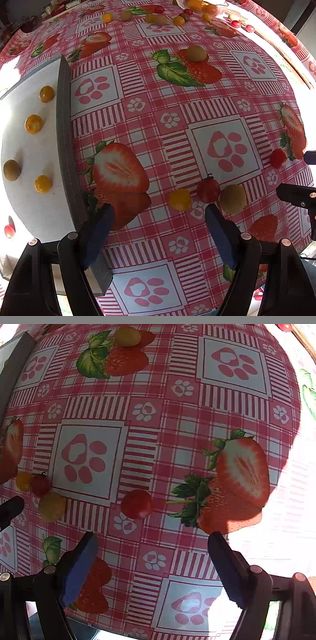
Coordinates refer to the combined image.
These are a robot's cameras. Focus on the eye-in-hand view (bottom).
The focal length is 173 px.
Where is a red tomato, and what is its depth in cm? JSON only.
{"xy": [136, 504], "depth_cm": 12.0}
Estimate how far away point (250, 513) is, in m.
0.125
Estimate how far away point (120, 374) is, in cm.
13.7
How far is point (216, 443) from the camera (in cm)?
12.8
